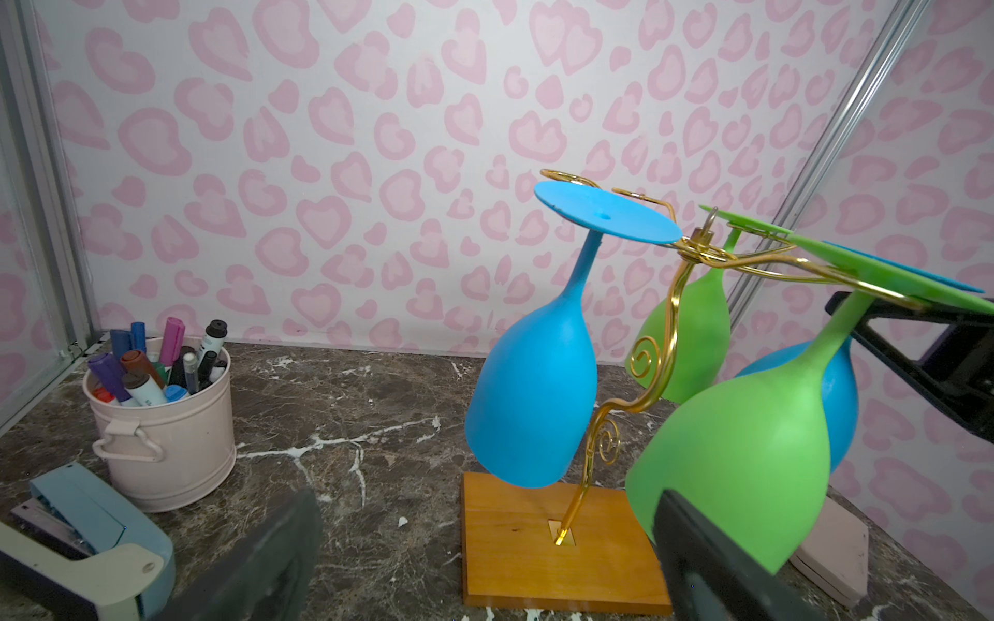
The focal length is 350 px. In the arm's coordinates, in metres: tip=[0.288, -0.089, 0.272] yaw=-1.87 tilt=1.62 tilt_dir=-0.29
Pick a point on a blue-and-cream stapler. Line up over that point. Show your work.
Blue-and-cream stapler: pixel (108, 576)
Spot straight below the gripper: below the image
Gap right in the image ≈ -0.202 m
Gap up in the image ≈ 0.083 m
Image right, in the arm's axes = (cos(yaw), sin(yaw)) = (cos(-1.87), sin(-1.87)) = (-0.295, -0.956)
Image up, in the arm's axes = (-sin(yaw), cos(yaw)) = (0.956, -0.295)
Move = gap right × image right + gap up × image up = -0.202 × (-0.295, -0.956) + 0.083 × (0.956, -0.295) = (0.139, 0.169) m
Target = tip + move = (0.288, -0.089) + (0.139, 0.169) = (0.427, 0.080) m
Length of the move = √(0.139² + 0.169²) = 0.219 m
Lined up already (within 0.02 m)? 0.219 ≥ 0.02, so no
